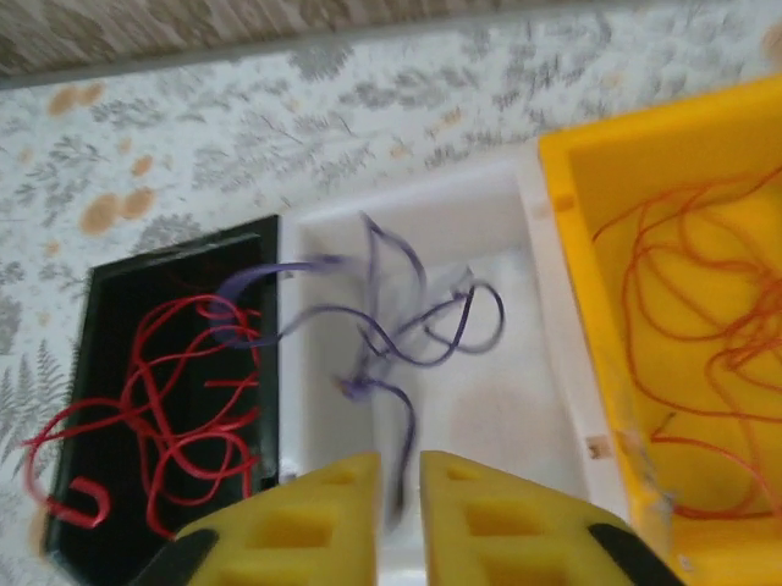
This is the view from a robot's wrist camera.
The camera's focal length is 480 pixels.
How far is the yellow bin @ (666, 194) displaced vertically from the end effector's aim, in the end effector frame?
-> 0.019 metres up
remaining end effector advance to the yellow bin?
[A] 0.152 metres
[B] 0.221 metres
-> [A] 0.152 metres
which way to nudge the arm for the yellow bin, left or right
[A] left
[B] right
-> [B] right
